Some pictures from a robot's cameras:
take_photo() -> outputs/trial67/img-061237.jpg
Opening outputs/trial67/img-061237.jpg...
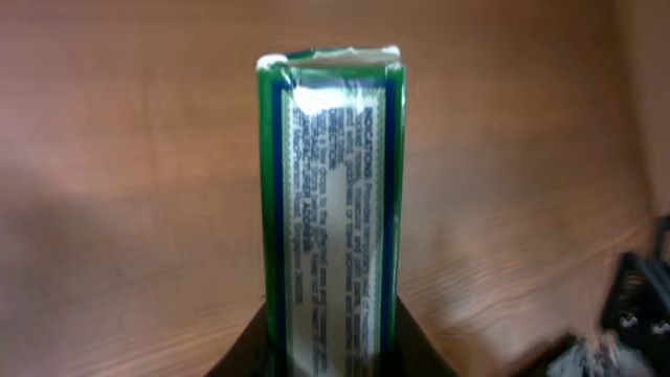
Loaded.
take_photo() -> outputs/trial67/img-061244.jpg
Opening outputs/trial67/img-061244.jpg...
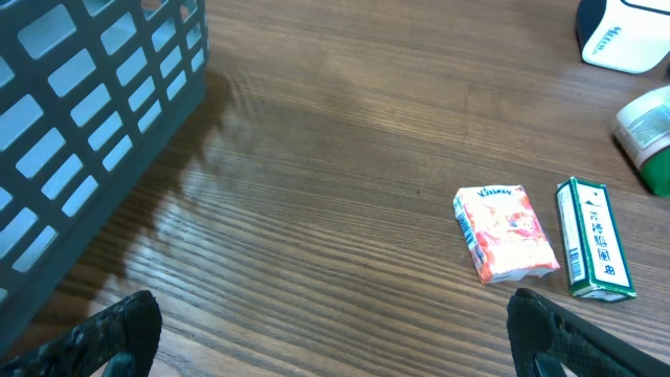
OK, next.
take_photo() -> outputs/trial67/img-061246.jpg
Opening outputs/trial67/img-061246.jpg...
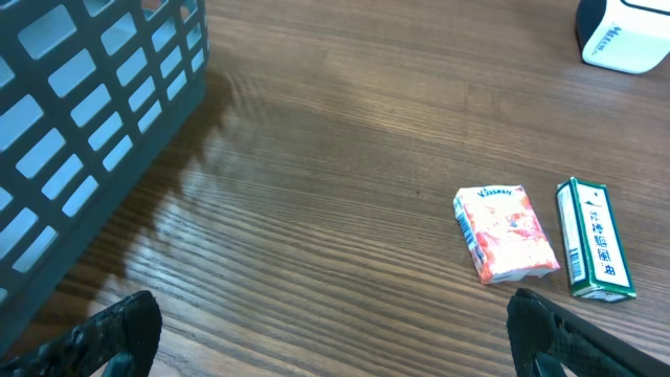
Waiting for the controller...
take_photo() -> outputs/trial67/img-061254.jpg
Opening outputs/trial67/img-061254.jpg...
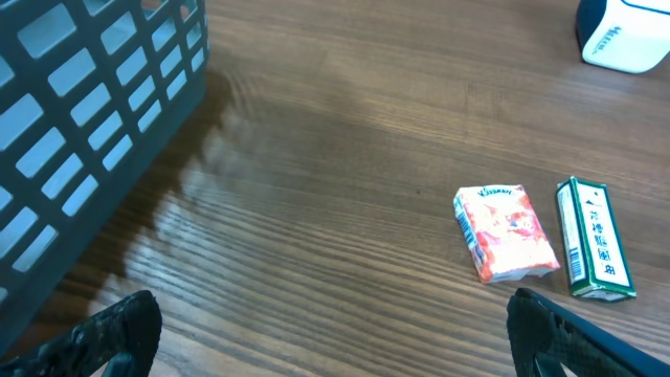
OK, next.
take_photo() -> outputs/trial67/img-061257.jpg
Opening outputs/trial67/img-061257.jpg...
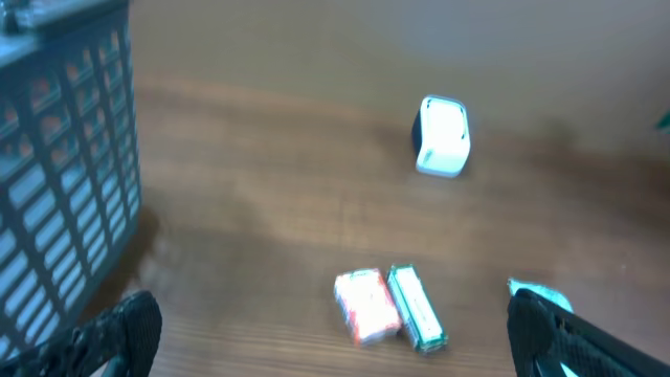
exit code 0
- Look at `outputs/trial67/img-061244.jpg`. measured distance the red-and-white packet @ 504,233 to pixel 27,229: 11.4 inches
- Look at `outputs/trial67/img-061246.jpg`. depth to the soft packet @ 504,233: 9.7 inches
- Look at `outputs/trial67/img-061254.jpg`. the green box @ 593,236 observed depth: 10.0 inches
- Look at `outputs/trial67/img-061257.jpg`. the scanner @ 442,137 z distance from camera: 23.3 inches
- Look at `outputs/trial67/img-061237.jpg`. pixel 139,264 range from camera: 11.0 inches
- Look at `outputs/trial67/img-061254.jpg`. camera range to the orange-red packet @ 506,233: 9.7 inches
